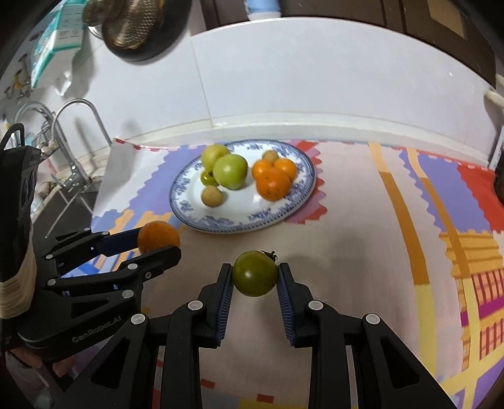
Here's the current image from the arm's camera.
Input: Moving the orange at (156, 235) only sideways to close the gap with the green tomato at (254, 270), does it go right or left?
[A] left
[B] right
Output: [B] right
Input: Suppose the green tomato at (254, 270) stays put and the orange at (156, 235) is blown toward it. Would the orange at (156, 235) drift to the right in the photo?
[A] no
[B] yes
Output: [B] yes
